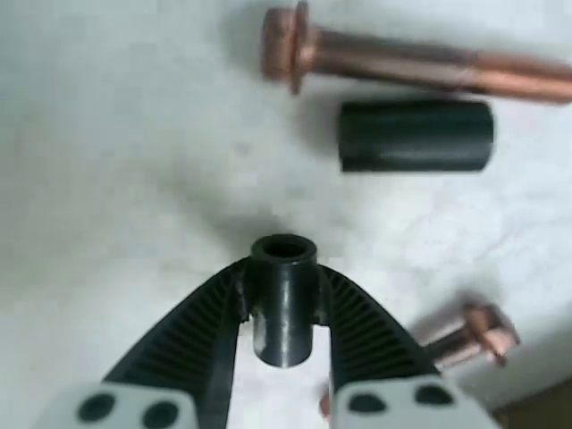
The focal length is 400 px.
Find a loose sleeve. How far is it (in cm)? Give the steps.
Location: (416, 134)
Edge pixels: (337, 135), (494, 135)
Apparent size = 494 − 337 = 157 px
Real size ≈ 3.6 cm
Depth = focal length × real size / apparent size = 400 × 3.6 / 157 = 9.2 cm
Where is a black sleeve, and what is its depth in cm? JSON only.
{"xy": [284, 313], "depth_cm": 11.1}
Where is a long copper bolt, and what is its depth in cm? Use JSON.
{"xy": [411, 63], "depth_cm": 9.2}
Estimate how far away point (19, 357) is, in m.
0.14
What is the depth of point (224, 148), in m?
0.10
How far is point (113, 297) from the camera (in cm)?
12.6
